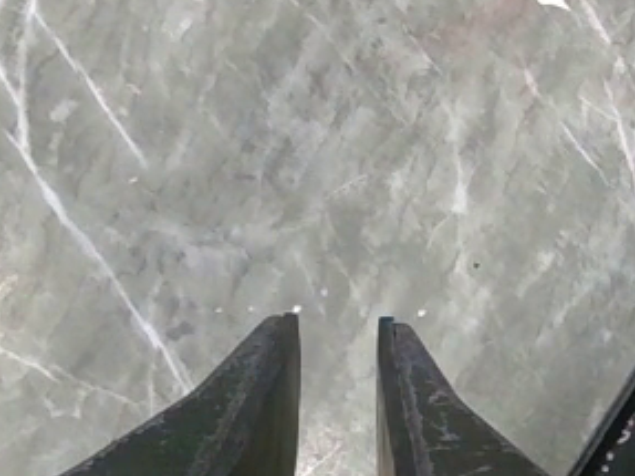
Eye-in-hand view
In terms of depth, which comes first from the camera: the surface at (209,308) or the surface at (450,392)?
the surface at (450,392)
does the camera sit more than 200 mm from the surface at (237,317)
yes
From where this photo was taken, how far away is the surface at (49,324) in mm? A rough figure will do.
305 mm
